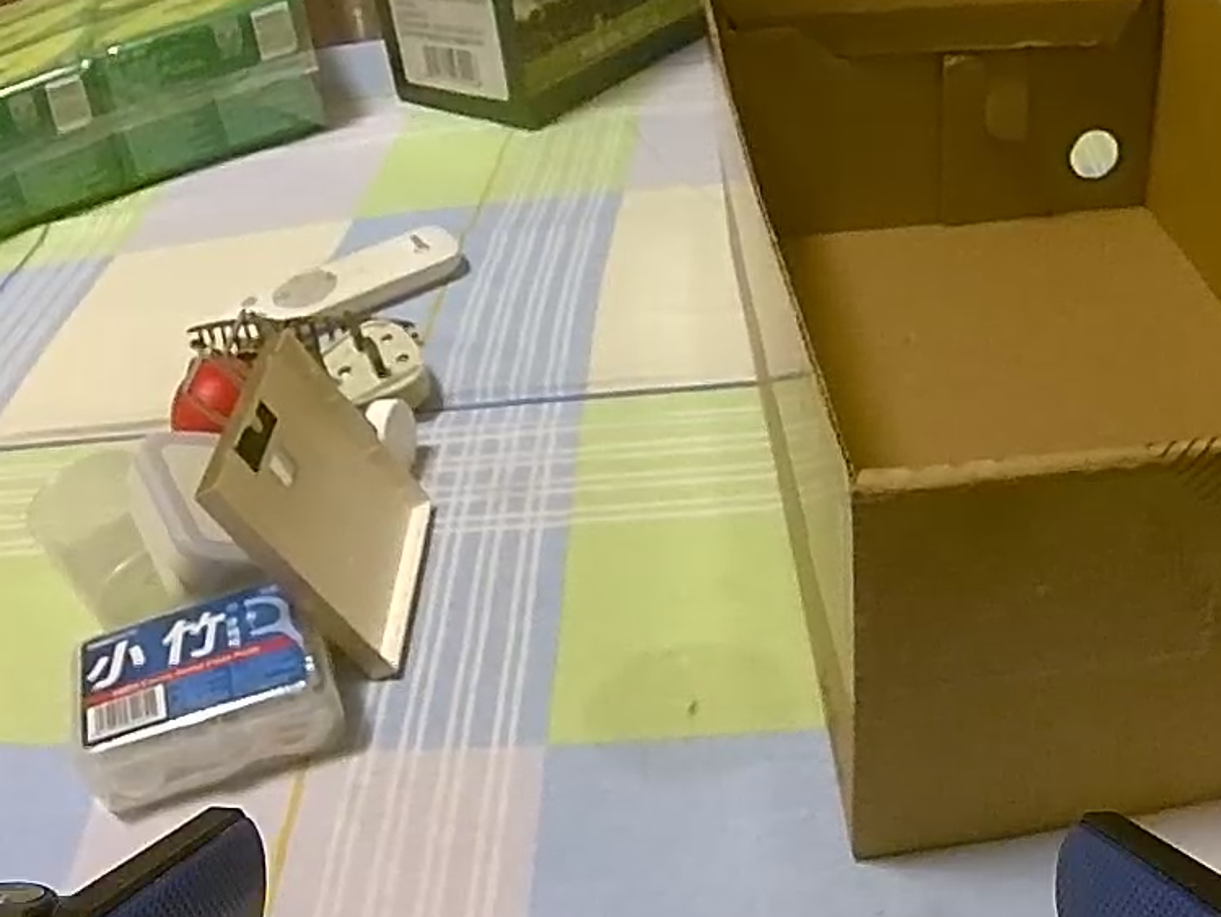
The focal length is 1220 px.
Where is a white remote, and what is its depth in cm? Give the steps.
Pixel: (360, 280)
Opposite edges: (262, 314), (459, 247)
Size in pixels = √((459 − 262)² + (314 − 247)²) = 208 px
Real size ≈ 9.8 cm
Depth = focal length × real size / size in pixels = 1220 × 9.8 / 208 = 57.5 cm
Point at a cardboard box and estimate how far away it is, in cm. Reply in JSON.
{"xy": [1220, 465], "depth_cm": 22.8}
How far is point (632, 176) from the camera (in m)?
0.624
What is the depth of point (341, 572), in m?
0.385
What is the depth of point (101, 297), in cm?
59.7
